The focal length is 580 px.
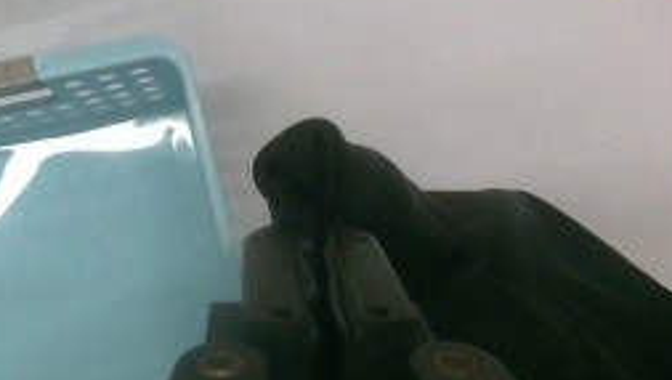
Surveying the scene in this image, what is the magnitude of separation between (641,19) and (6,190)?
38.3cm

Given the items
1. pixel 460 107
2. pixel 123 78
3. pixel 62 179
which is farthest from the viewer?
pixel 460 107

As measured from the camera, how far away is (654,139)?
380 millimetres

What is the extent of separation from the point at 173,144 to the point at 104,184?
4.5cm

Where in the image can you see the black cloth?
(378, 221)

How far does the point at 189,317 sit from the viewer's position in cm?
31.6

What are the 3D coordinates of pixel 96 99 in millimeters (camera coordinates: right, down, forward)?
(-119, -45, 276)

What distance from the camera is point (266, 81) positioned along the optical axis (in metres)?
0.332

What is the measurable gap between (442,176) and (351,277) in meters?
0.266

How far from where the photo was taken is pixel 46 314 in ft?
0.984

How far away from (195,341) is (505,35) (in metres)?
0.254

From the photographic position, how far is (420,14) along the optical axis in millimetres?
352

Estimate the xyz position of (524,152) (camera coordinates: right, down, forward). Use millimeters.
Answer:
(109, -21, 363)

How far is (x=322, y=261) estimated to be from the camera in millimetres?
114

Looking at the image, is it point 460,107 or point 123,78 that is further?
point 460,107

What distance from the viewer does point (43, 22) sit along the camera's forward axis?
1.008 feet

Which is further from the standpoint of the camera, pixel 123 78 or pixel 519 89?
pixel 519 89

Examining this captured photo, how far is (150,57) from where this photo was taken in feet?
0.785
